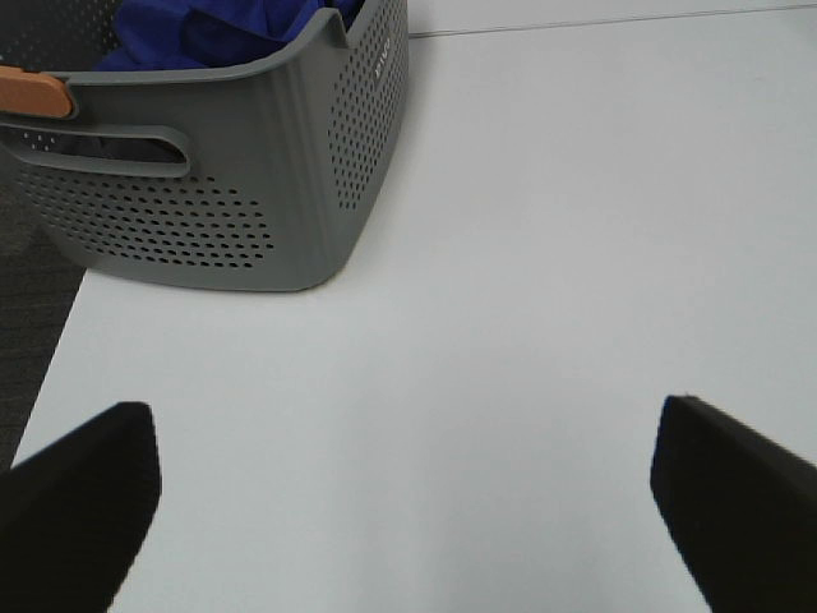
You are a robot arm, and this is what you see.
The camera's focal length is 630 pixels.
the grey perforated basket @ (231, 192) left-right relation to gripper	left
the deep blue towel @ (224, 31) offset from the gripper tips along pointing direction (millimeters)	422
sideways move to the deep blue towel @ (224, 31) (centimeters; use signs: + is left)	+13.4
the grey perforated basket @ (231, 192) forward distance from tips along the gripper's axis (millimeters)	274
